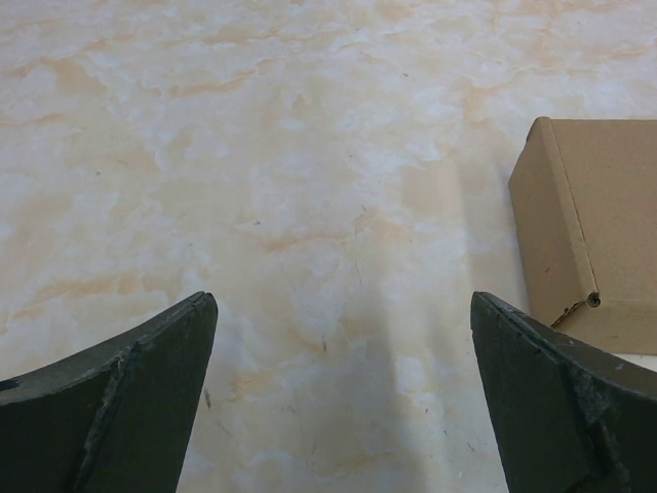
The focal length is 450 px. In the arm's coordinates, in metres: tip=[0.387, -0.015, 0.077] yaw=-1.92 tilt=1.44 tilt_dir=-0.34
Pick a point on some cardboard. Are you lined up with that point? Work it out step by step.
Cardboard: at (640, 194)
Going straight down, the gripper lands at: (348, 362)
Gap right in the picture: about 0.120 m
Gap up in the picture: about 0.050 m
Picture right, in the arm's axes = (cos(yaw), sin(yaw)) = (cos(-1.92), sin(-1.92)) = (-0.342, -0.940)
Picture up, in the arm's axes = (-sin(yaw), cos(yaw)) = (0.940, -0.342)
Move = gap right * picture right + gap up * picture up = 0.120 * (-0.342, -0.940) + 0.050 * (0.940, -0.342) = (0.006, -0.130) m
Target = tip + move = (0.387, -0.015) + (0.006, -0.130) = (0.393, -0.145) m
Distance to move = sqrt(0.006^2 + (-0.130)^2) = 0.130 m
Lined up (within 0.02 m)? 0.130 >= 0.02, so no
